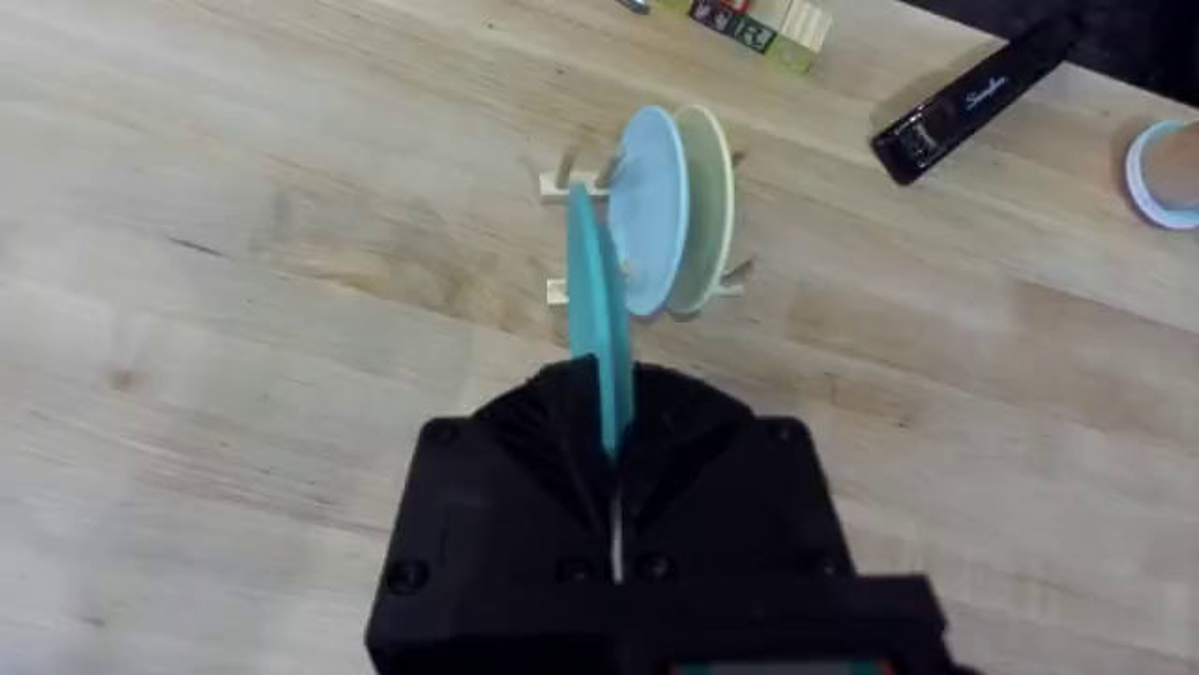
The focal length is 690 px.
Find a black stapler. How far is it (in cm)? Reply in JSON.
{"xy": [965, 102], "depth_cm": 42.9}
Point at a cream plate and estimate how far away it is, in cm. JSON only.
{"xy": [710, 179], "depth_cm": 35.1}
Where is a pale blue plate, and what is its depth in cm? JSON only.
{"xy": [647, 188], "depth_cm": 37.5}
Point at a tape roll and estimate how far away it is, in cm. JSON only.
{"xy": [1171, 171], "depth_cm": 48.3}
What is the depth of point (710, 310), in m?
0.448
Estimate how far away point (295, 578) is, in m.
0.386
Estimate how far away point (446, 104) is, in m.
0.439
